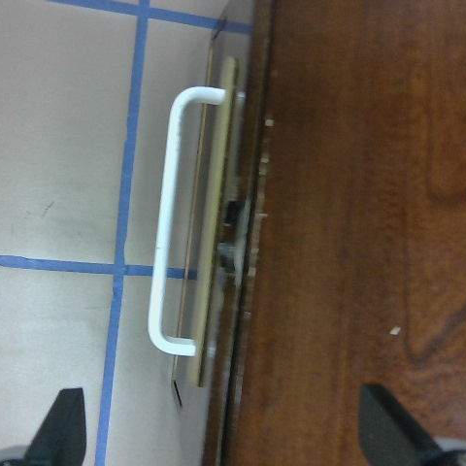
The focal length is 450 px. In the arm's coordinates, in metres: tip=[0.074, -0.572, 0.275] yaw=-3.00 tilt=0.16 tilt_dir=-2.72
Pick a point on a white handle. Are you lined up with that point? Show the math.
White handle: pixel (183, 347)
Spot straight below the gripper: (153, 275)
Gap right in the image ≈ 0.008 m
Gap up in the image ≈ -0.027 m
Image right, in the arm's axes = (cos(yaw), sin(yaw)) = (cos(-3.00), sin(-3.00)) = (-0.990, -0.141)
Image up, in the arm's axes = (-sin(yaw), cos(yaw)) = (0.141, -0.990)
Move = gap right · image right + gap up · image up = 0.008 · (-0.990, -0.141) + (-0.027) · (0.141, -0.990) = (-0.012, 0.026) m
Target = tip + move = (0.074, -0.572) + (-0.012, 0.026) = (0.062, -0.546) m
Distance to move = √((-0.012)² + 0.026²) = 0.029 m
Lined up (within 0.02 m)? 0.029 ≥ 0.02, so no
